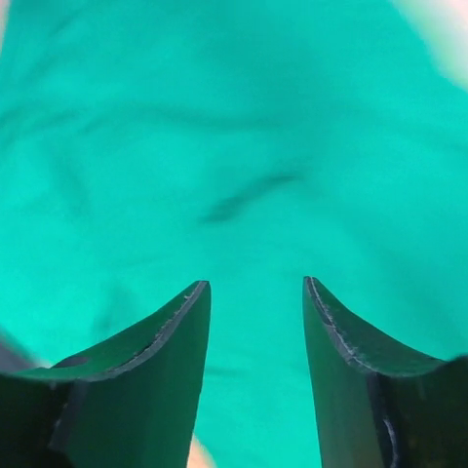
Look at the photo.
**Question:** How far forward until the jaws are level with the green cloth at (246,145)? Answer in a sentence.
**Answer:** The forward distance from the fingertips along the tool axis to the green cloth at (246,145) is 124 mm.

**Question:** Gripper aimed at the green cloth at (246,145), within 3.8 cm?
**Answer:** Yes

